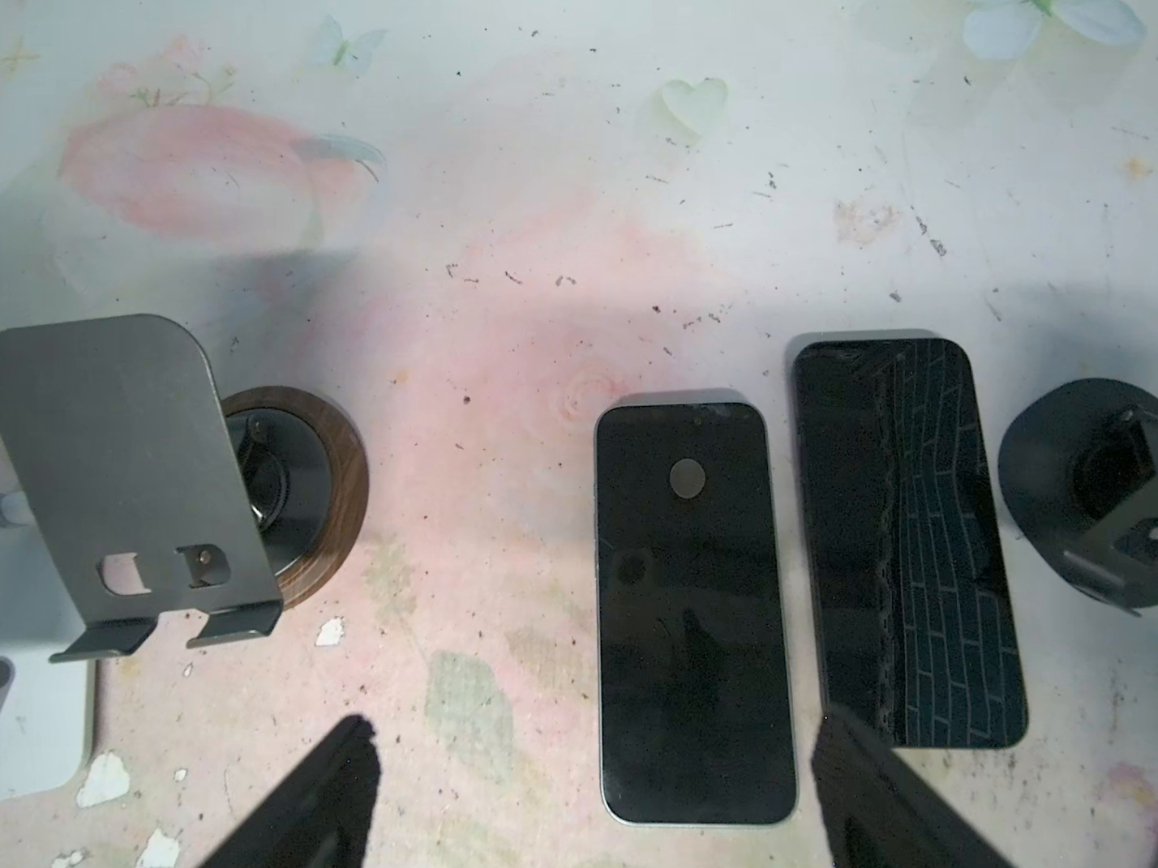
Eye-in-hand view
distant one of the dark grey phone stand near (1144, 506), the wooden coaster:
the wooden coaster
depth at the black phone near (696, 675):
0.208 meters
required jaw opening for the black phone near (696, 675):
0.070 meters
